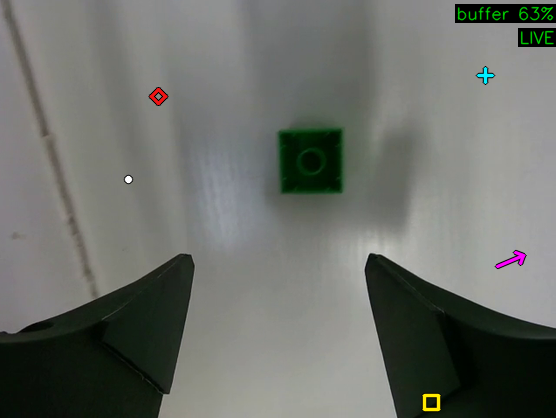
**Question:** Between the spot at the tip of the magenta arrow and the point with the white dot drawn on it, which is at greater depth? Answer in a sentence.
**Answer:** I think the point with the white dot drawn on it.

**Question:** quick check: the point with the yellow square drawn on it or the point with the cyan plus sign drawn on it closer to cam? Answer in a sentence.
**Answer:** The point with the yellow square drawn on it is in front.

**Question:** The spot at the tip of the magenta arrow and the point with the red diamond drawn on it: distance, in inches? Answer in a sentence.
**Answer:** It comes to 8.6 inches.

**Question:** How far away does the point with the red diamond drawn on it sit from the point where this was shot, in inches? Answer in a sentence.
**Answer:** The depth is 7.6 inches.

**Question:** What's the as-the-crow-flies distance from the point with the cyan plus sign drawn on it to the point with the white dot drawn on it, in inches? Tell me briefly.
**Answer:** Close to 8.0 inches.

